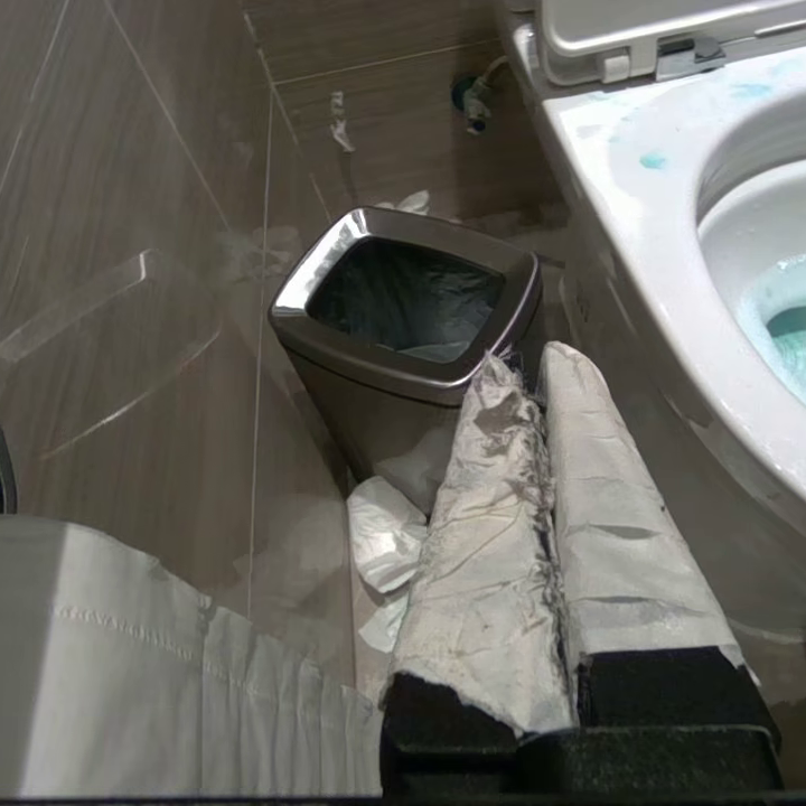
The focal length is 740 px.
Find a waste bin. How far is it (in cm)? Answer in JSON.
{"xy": [410, 292], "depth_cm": 74.8}
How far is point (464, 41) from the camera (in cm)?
91.1
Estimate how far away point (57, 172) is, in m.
0.373
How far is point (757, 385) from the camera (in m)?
0.413
